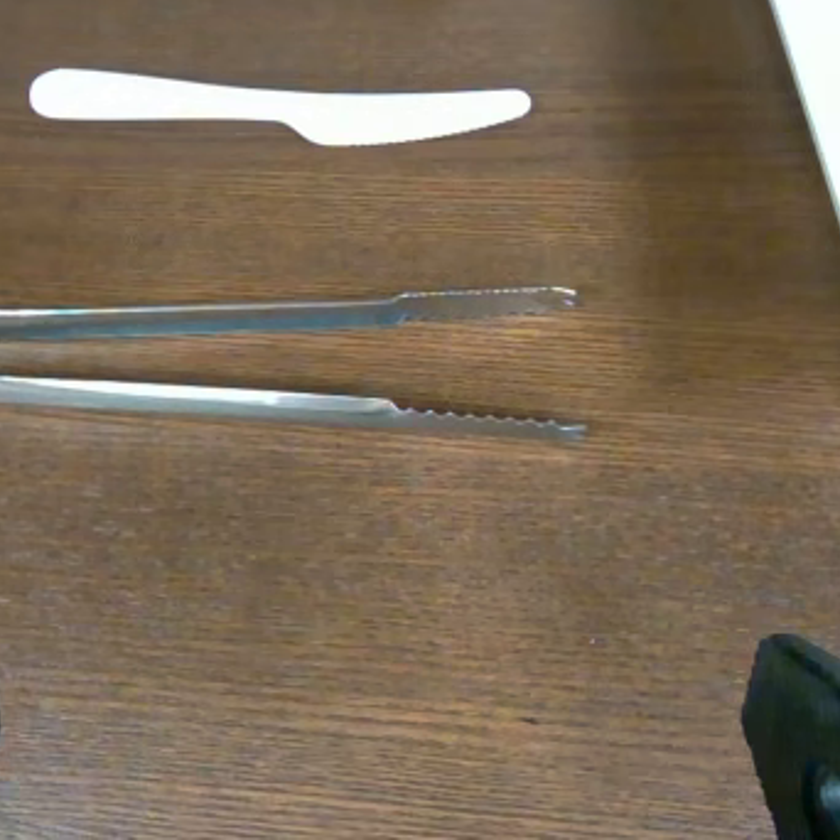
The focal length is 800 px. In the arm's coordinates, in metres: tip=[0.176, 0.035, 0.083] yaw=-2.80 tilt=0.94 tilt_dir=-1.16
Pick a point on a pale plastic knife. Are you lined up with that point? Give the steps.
Pale plastic knife: pixel (82, 94)
Where the gripper would land, going straight down: (412, 743)
Offset right in the image ≈ -0.117 m
Offset up in the image ≈ 0.215 m
Image right, in the arm's axes = (cos(yaw), sin(yaw)) = (cos(-2.80), sin(-2.80)) = (-0.942, -0.335)
Image up, in the arm's axes = (-sin(yaw), cos(yaw)) = (0.335, -0.942)
Move = offset right × image right + offset up × image up = -0.117 × (-0.942, -0.335) + 0.215 × (0.335, -0.942) = (0.182, -0.163) m
Goal = tip + move = (0.176, 0.035) + (0.182, -0.163) = (0.358, -0.128) m
Length of the move = √(0.182² + (-0.163)²) = 0.244 m
Lined up (within 0.02 m)? 0.244 ≥ 0.02, so no
